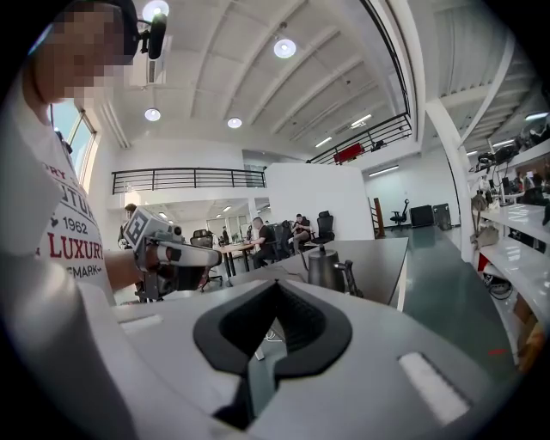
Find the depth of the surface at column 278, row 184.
Around 4753 mm.
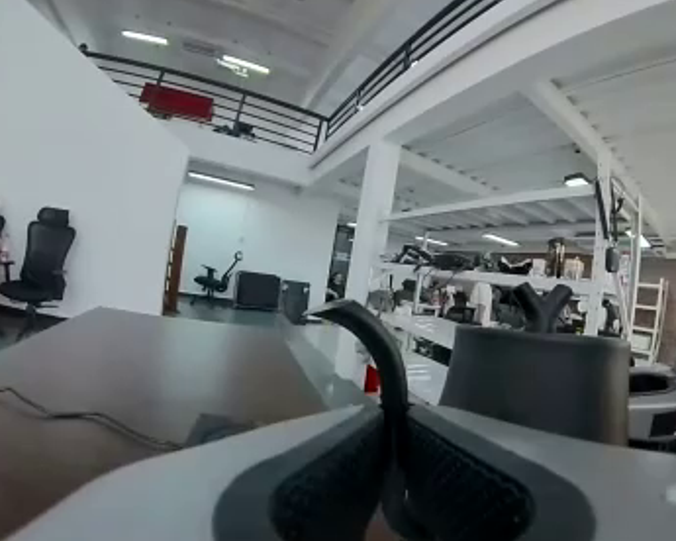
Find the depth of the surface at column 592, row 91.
Around 1357 mm.
